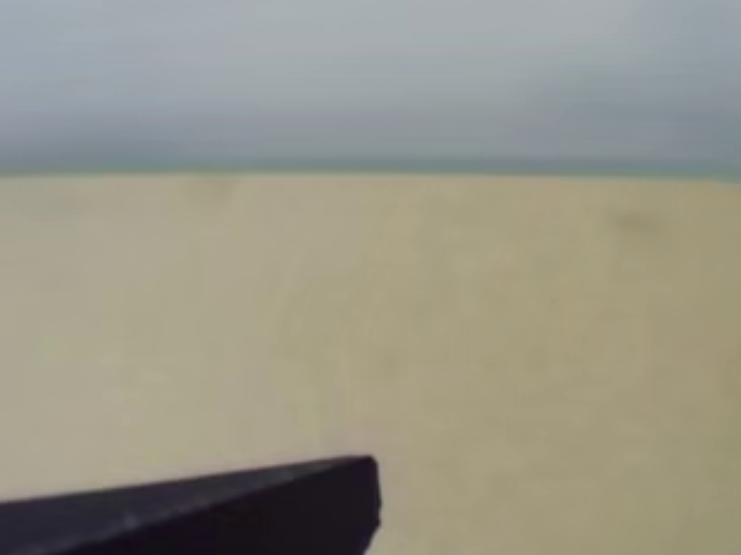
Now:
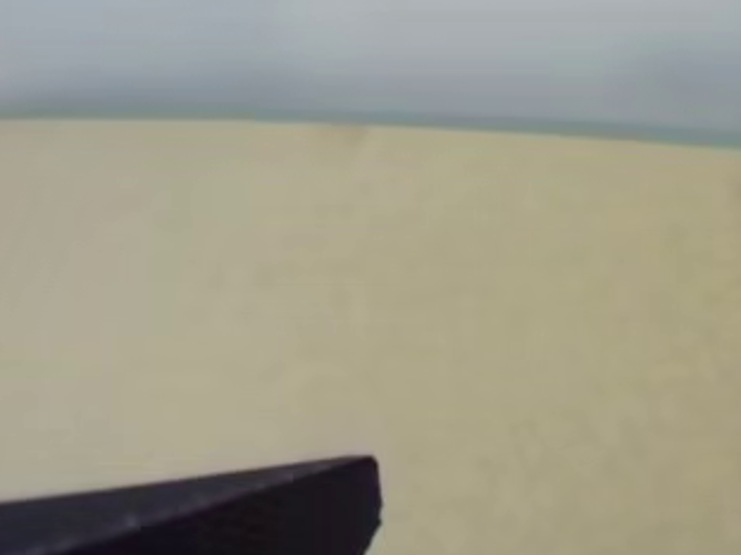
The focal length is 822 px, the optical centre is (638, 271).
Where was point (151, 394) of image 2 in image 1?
[46, 451]
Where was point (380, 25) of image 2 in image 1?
[262, 65]
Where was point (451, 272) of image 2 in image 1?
[336, 315]
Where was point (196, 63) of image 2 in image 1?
[86, 112]
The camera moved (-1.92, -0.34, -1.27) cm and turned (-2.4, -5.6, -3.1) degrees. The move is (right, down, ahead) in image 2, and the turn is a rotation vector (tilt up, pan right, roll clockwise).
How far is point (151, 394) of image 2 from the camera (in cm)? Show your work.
In image 1: (46, 451)
Lens distortion: too large to triangulate
Depth by eye ≈ 43.3 cm
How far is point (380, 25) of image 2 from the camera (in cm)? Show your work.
In image 1: (262, 65)
Lens distortion: too large to triangulate
Depth by eye ≈ 56.2 cm
